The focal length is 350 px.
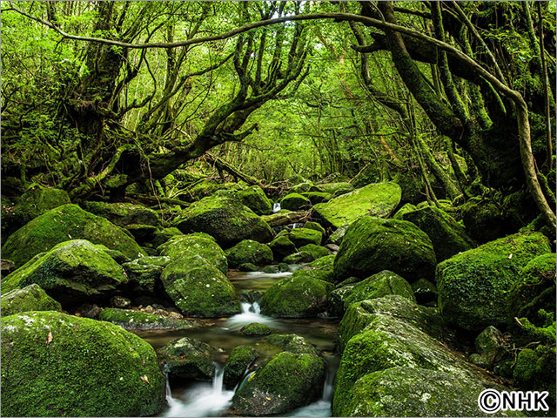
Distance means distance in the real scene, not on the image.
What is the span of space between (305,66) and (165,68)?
27.2 feet

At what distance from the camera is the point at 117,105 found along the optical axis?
38.5 feet

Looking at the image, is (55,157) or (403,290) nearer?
(403,290)

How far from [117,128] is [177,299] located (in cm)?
725

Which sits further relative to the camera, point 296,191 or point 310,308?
point 296,191

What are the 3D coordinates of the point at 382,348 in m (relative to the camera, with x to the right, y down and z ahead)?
(0.95, 1.28, 3.22)

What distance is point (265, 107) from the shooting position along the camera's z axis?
606 inches

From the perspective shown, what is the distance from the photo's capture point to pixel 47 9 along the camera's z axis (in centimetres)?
893

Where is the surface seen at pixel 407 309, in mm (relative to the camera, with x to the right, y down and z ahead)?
(1682, 1308, 4586)

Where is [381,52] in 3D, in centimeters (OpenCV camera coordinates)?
(291, -441, 994)

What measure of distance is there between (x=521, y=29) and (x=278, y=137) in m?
15.2

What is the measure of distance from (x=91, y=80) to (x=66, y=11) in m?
2.19

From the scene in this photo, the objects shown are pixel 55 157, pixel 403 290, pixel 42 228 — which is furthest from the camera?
pixel 55 157

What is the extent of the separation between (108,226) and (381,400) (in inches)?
311

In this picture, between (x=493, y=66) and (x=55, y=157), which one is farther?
(x=55, y=157)

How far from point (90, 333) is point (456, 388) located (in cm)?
331

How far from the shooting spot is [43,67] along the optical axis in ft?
31.0

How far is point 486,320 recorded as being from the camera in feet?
12.9

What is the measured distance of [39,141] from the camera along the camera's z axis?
9781 millimetres

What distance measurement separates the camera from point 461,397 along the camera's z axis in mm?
2490

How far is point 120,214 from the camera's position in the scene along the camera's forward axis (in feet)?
36.3

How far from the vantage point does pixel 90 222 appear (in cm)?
836

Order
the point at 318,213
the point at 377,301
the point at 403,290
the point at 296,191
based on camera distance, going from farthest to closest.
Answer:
the point at 296,191 > the point at 318,213 > the point at 403,290 > the point at 377,301
